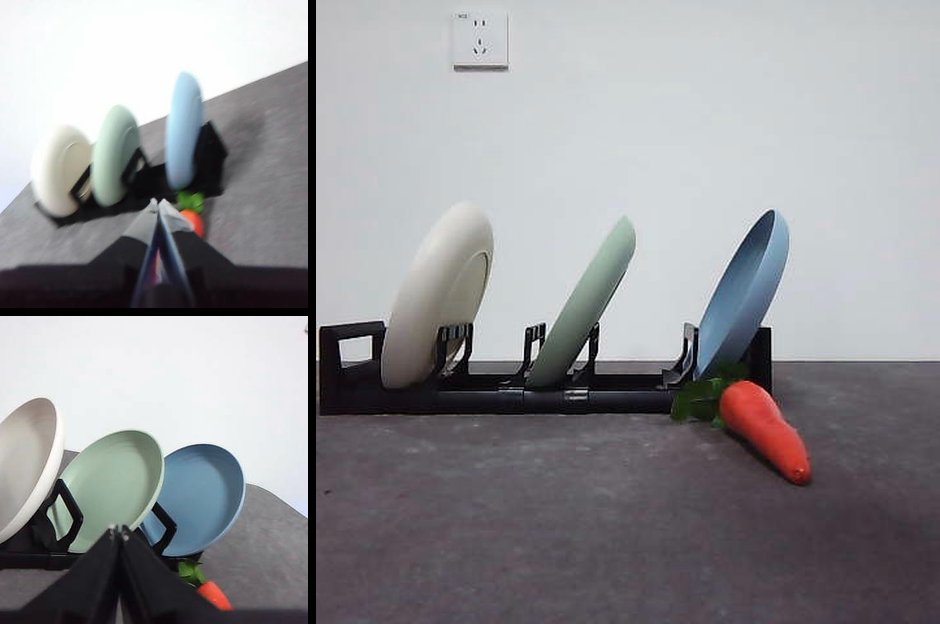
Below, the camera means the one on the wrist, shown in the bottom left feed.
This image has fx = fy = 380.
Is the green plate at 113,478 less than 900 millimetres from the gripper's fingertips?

Yes

